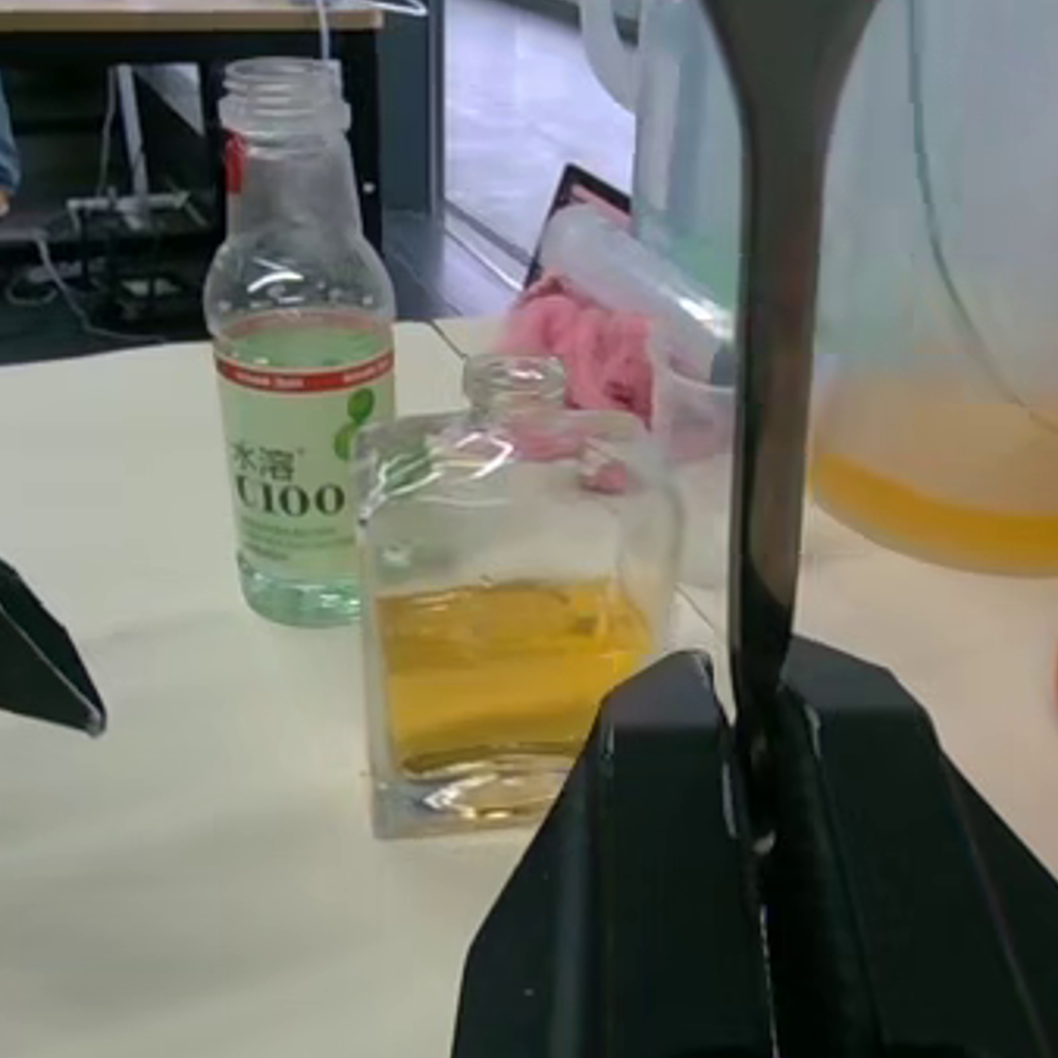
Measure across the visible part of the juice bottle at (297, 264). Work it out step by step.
Actual span ≈ 19.4 cm
Edges: (291, 60), (308, 626)
Span in the image = sqrt((308 - 291)^2 + (626 - 60)^2) = 566 px
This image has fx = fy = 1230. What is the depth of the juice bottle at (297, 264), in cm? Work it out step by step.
Distance from the camera = focal length * actual span / span in the image = 1230 * 19.4 / 566 = 42.2 cm
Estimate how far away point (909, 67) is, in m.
0.487
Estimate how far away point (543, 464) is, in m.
0.347
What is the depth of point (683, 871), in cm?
6.6
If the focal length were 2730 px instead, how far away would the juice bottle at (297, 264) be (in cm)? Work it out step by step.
Distance from the camera = focal length * actual span / span in the image = 2730 * 19.4 / 566 = 93.6 cm
